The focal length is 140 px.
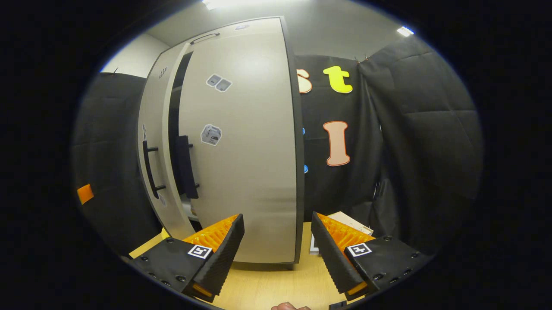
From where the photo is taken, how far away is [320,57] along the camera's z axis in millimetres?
769

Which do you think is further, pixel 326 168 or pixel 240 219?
pixel 326 168

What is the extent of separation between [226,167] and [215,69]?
249 mm

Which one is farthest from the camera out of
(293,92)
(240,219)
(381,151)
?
(381,151)

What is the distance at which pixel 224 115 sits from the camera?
0.797ft

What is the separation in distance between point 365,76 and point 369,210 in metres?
1.125

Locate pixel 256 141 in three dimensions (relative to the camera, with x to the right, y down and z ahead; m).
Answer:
(-0.037, -0.036, 0.254)

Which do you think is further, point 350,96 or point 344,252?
point 350,96

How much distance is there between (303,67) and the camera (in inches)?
29.87

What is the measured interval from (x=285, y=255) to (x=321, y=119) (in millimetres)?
775

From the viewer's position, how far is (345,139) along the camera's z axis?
770 mm

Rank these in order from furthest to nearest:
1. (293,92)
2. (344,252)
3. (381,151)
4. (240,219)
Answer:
(381,151) > (293,92) > (240,219) > (344,252)

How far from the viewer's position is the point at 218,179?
10.41 inches

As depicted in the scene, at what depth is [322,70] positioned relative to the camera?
2.506 ft

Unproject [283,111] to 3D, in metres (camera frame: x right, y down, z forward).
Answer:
(0.014, -0.101, 0.245)

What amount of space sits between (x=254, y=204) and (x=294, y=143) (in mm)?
165

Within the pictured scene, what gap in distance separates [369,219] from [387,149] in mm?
536

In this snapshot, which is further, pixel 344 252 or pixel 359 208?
pixel 359 208

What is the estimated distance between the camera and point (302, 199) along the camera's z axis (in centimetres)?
27.4

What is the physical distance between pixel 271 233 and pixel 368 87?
1.161m

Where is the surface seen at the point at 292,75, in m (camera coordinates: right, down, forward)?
(0.033, -0.194, 0.233)

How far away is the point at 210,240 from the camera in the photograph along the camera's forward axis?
8.4cm

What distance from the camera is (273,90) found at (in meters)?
0.238
